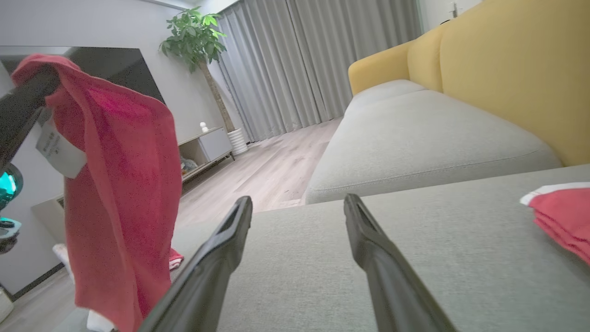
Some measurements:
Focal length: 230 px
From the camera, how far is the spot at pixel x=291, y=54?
It's roughly 3.36 m from the lens.
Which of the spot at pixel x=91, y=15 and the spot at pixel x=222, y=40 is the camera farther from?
The spot at pixel x=222, y=40 is more distant.
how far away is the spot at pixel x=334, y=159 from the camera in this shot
Its depth is about 0.70 m.
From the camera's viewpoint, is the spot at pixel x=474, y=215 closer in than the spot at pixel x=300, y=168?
Yes
